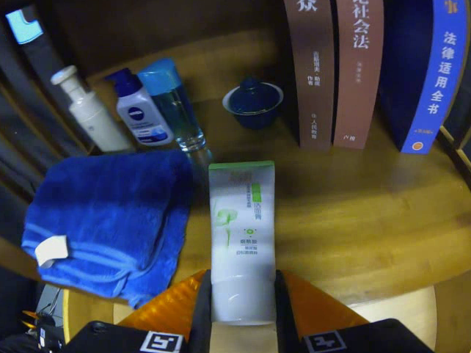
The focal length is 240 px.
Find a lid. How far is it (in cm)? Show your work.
Pixel: (252, 102)
Endpoints: (229, 95), (281, 95)
Apparent span = 281 − 229 = 52 px
Physical span ≈ 6.6 cm
Depth = focal length × physical span / apparent span = 240 × 6.6 / 52 = 30.5 cm
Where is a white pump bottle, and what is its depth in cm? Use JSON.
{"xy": [89, 111], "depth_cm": 24.1}
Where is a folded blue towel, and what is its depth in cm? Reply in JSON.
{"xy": [112, 220], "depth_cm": 18.4}
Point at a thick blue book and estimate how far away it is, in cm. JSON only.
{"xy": [426, 51], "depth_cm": 12.9}
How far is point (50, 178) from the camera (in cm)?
20.8
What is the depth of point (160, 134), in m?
0.313
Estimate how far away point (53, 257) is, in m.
0.160
